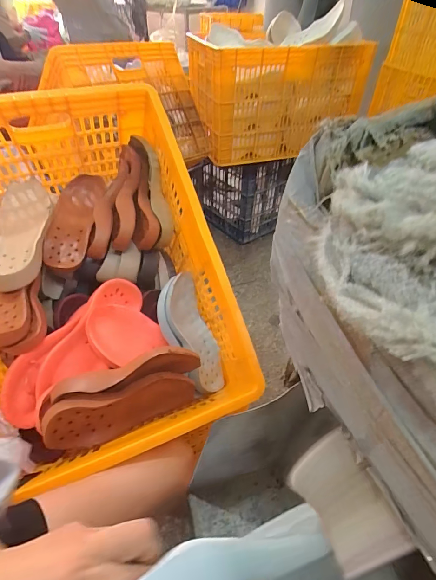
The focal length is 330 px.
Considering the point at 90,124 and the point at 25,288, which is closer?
the point at 25,288

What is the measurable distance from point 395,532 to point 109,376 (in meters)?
0.466

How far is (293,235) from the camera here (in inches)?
8.51

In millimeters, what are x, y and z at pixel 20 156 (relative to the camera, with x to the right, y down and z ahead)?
(-428, -289, 714)

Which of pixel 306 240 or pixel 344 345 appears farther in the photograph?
pixel 306 240

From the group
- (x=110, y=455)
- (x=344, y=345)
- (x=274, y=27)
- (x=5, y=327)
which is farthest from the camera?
(x=274, y=27)

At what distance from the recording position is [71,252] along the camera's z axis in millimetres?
729

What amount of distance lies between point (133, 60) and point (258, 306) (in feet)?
3.256

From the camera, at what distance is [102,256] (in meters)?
0.731

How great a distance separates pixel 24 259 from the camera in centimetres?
64.9

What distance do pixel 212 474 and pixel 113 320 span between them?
0.340 metres

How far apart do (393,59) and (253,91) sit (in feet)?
2.098

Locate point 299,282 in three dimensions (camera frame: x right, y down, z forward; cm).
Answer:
(5.1, -0.5, 20.6)

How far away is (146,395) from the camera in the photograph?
2.008ft

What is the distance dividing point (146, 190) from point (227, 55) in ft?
2.041

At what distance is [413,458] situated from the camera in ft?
0.453

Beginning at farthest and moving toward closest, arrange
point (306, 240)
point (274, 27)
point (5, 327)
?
1. point (274, 27)
2. point (5, 327)
3. point (306, 240)

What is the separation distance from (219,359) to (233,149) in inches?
35.02

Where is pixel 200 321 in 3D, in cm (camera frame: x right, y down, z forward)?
(-4.0, 7.0, 72.9)

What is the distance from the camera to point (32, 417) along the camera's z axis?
0.593 m

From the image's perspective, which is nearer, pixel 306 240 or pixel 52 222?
pixel 306 240

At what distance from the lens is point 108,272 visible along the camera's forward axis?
2.525ft

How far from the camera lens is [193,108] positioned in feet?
3.665
